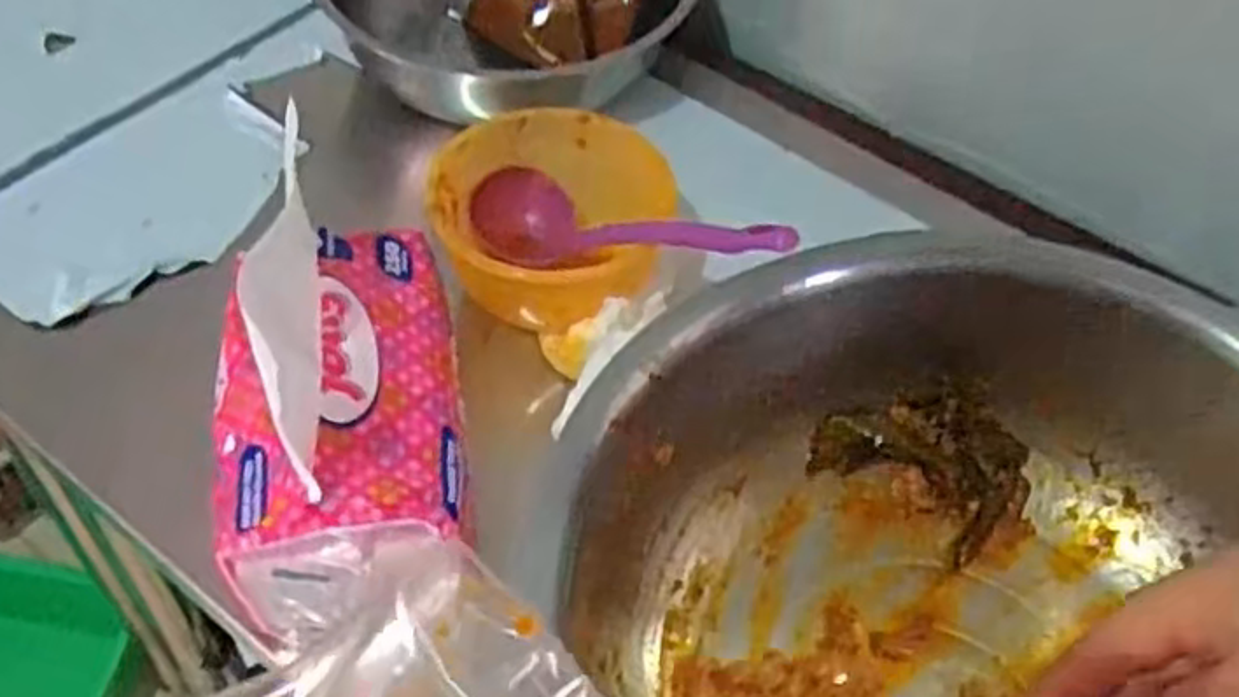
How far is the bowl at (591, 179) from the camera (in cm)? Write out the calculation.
Edge pixels: (426, 216), (678, 216)
Actual size ≈ 14.8 cm
Apparent size = 678 - 426 = 252 px
Focal length ≈ 1100 px
Depth = focal length · actual size / apparent size = 1100 · 14.8 / 252 = 64.6 cm
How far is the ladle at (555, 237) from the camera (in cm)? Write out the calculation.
Edge pixels: (483, 180), (792, 250)
Actual size ≈ 17.6 cm
Apparent size = √((792 - 483)² + (250 - 180)²) = 317 px
Depth = focal length · actual size / apparent size = 1100 · 17.6 / 317 = 61.1 cm
